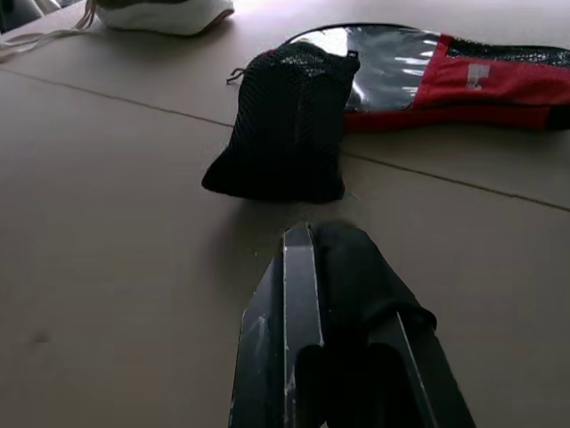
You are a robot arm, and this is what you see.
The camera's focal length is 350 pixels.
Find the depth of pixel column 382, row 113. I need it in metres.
The camera is 0.285 m from pixel column 382, row 113.
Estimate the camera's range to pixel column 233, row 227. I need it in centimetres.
Roughly 24.3 cm.
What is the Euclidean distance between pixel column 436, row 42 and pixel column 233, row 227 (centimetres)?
roughly 29.0 cm
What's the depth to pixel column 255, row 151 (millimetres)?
I'd say 241 mm.
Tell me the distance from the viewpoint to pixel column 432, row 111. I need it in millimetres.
282 mm from the camera.
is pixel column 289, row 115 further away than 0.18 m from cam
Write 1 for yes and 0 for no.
1
